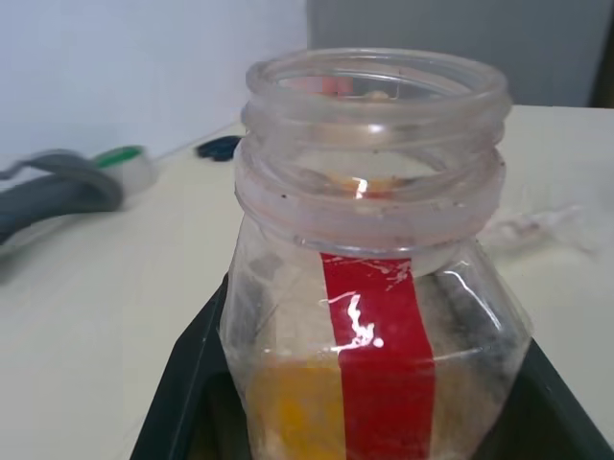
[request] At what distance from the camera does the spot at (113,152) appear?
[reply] The camera is 50.9 cm from the spot at (113,152).
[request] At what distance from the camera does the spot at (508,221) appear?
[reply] The camera is 30.3 cm from the spot at (508,221).
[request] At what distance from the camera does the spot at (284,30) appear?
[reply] The camera is 81.6 cm from the spot at (284,30).
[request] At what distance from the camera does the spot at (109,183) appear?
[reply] The camera is 42.9 cm from the spot at (109,183).
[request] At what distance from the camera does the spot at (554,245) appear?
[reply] The camera is 28.3 cm from the spot at (554,245).
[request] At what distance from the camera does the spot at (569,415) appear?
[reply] The camera is 5.8 cm from the spot at (569,415).
